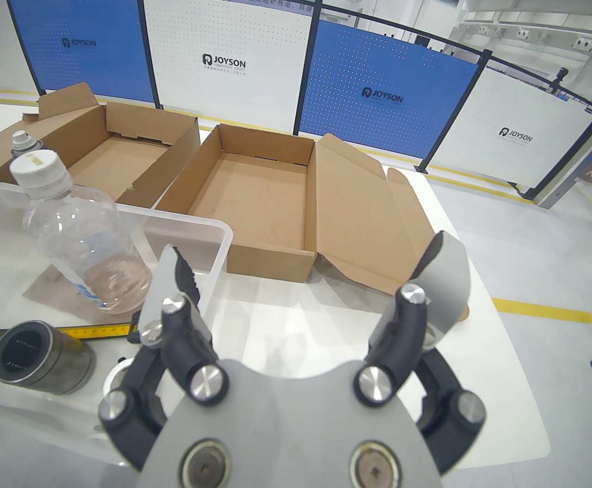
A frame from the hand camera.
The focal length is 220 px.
The distance between the lens and pixel (x=192, y=192) is 38.0 centimeters.
The distance between the lens and pixel (x=351, y=190) is 41.4 centimeters.
The distance between the lens and pixel (x=81, y=166) is 40.3 centimeters.
The distance between the lens and pixel (x=450, y=283) is 7.2 centimeters.
The distance between the lens and pixel (x=125, y=179) is 39.8 centimeters.
The distance between the lens and pixel (x=475, y=134) is 215.8 centimeters.
Measured from the camera, pixel (x=388, y=16) is 209.6 centimeters away.
Straight-line distance, pixel (x=351, y=190) to pixel (x=475, y=134): 263.6 centimeters.
